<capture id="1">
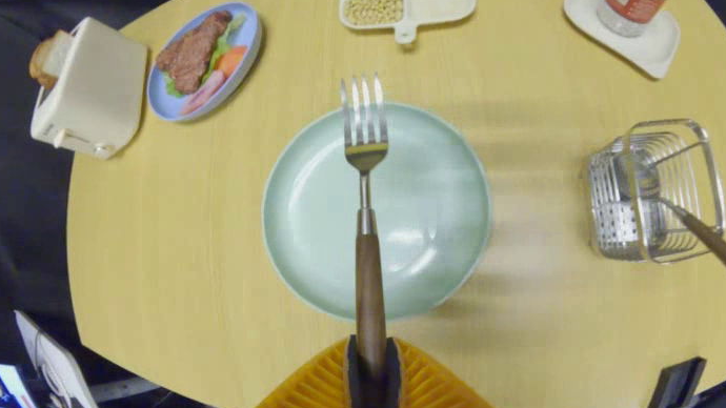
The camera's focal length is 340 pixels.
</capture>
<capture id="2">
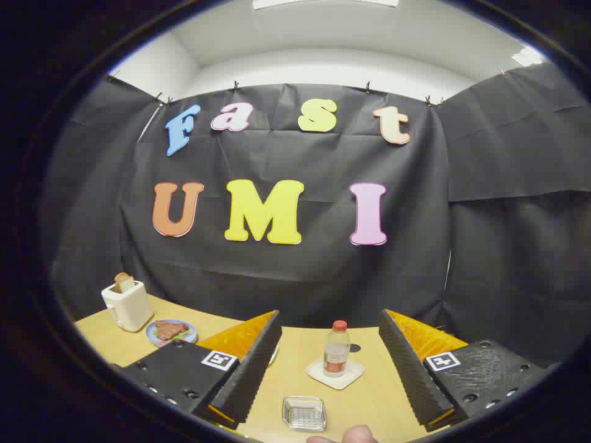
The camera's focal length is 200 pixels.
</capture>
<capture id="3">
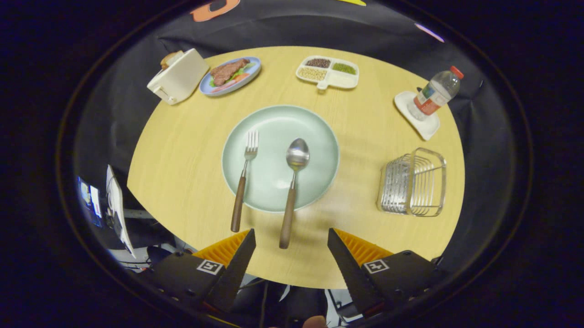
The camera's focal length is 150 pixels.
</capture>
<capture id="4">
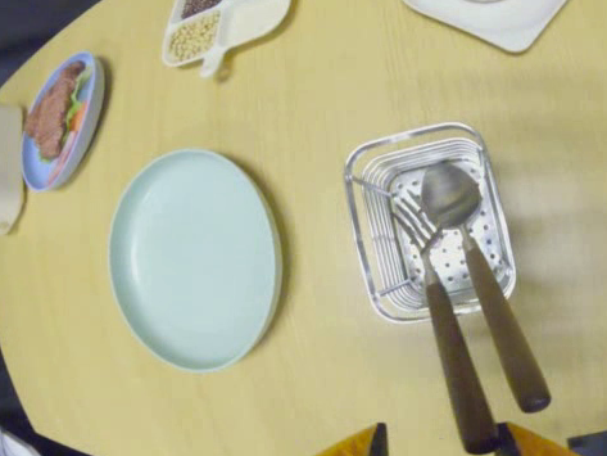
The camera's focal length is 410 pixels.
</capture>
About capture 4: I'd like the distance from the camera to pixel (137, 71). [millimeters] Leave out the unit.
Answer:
430
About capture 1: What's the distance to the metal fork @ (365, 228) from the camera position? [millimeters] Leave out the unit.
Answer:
147
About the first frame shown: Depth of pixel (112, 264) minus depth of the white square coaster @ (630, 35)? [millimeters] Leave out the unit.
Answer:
183
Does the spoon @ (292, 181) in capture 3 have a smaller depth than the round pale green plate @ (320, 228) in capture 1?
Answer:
Yes
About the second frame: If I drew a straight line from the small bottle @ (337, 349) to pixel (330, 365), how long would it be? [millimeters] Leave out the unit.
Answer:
66
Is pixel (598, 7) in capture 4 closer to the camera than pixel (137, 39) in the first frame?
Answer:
Yes
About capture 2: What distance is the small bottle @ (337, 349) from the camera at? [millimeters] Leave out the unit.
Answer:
302
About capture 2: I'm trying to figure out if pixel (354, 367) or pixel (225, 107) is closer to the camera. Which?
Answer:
pixel (354, 367)
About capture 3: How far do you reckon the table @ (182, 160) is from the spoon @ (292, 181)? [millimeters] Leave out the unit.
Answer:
269
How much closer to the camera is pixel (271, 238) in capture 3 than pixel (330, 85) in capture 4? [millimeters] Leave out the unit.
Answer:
103
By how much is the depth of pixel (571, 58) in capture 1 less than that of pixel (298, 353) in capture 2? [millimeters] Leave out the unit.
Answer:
206
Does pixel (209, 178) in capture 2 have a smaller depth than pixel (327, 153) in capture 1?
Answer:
No
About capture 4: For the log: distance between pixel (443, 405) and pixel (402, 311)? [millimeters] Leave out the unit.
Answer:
84
